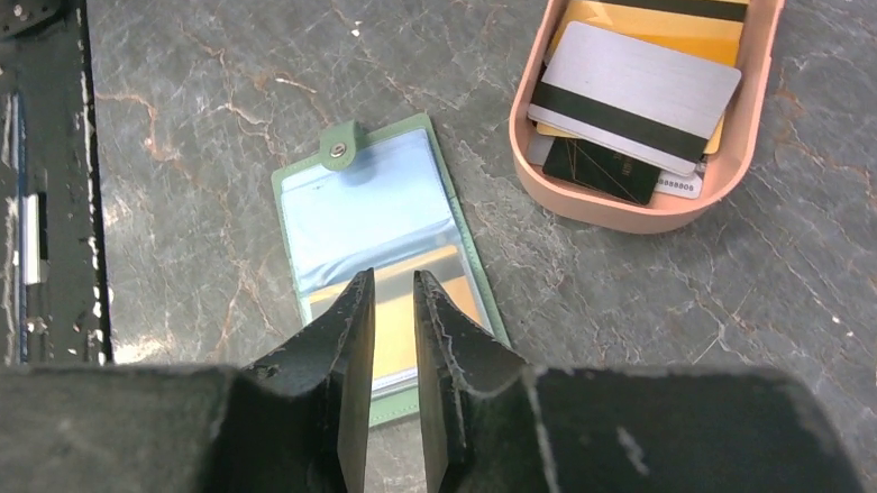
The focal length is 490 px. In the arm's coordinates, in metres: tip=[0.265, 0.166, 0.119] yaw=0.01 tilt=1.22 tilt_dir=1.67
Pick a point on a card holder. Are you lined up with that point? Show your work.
Card holder: at (366, 200)
Where the gripper would land if lowered straight down: (444, 322)
Gap right in the image ≈ -0.041 m
Gap up in the image ≈ 0.068 m
Image right, in the arm's axes = (cos(yaw), sin(yaw)) = (cos(0.01), sin(0.01)) = (1.000, 0.010)
Image up, in the arm's axes = (-sin(yaw), cos(yaw)) = (-0.010, 1.000)
Move = gap right × image right + gap up × image up = -0.041 × (1.000, 0.010) + 0.068 × (-0.010, 1.000) = (-0.042, 0.068) m
Goal = tip + move = (0.265, 0.166) + (-0.042, 0.068) = (0.223, 0.234) m
Length of the move = √((-0.042)² + 0.068²) = 0.080 m
Lined up (within 0.02 m)? 0.080 ≥ 0.02, so no
